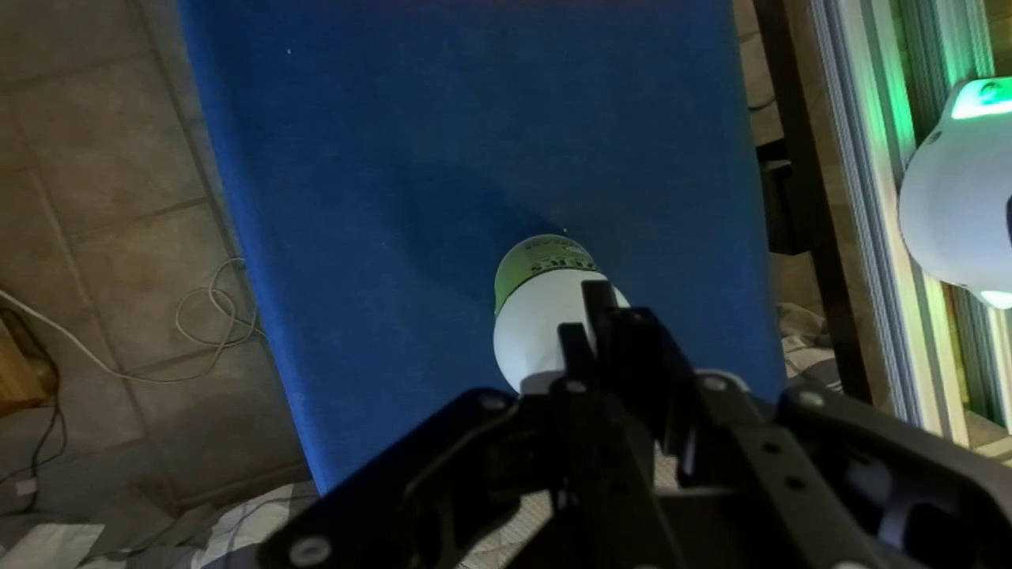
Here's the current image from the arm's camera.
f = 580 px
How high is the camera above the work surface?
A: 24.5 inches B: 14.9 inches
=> B
